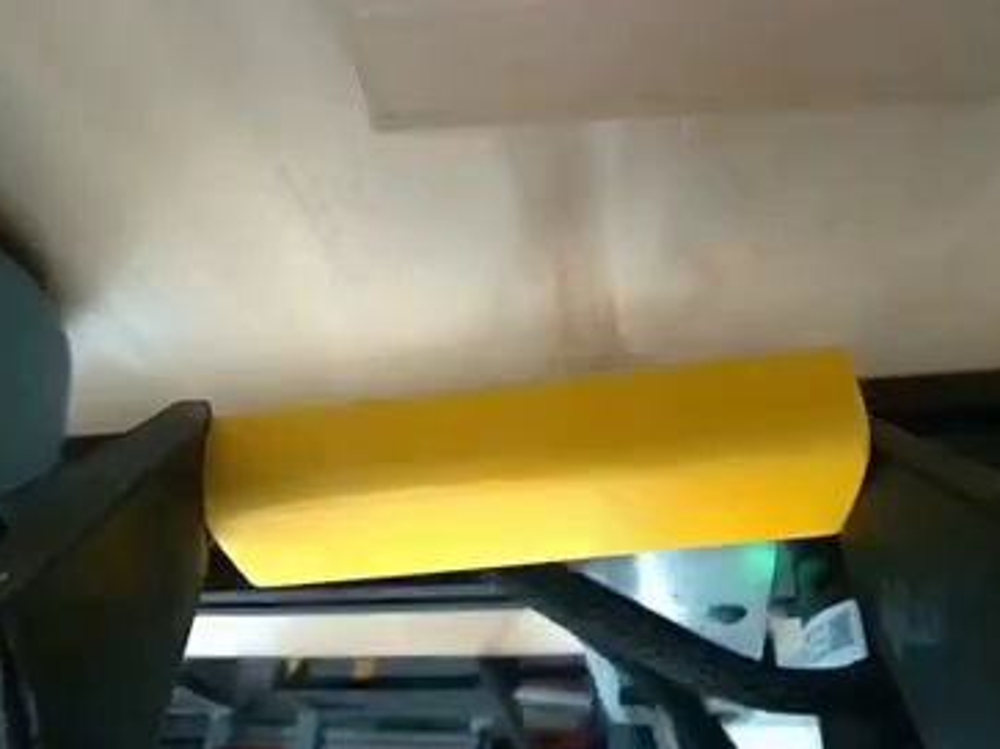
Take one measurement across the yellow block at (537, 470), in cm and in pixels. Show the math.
True size ≈ 2.1 cm
Endpoints: (529, 387), (547, 560)
Size in the image = √((547 − 529)² + (560 − 387)²) = 174 px
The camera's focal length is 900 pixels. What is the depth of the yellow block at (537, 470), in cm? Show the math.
Depth = focal length × true size / size in the image = 900 × 2.1 / 174 = 10.9 cm
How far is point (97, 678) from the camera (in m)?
0.074
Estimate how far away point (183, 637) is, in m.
0.092
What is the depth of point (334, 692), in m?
1.911
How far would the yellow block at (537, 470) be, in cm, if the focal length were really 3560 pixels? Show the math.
Depth = focal length × true size / size in the image = 3560 × 2.1 / 174 = 43.0 cm
